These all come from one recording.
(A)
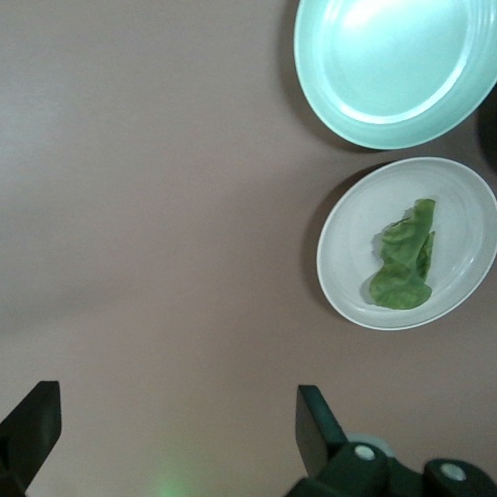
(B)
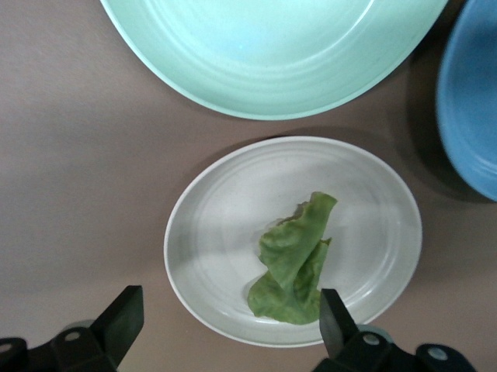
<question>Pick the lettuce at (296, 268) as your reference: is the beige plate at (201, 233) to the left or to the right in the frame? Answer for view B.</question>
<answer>left</answer>
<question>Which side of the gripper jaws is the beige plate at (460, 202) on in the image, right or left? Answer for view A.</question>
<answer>right</answer>
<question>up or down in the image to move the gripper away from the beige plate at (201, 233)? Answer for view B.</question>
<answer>down</answer>
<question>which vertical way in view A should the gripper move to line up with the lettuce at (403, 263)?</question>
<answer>up</answer>
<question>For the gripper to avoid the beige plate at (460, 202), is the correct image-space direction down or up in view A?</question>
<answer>down</answer>
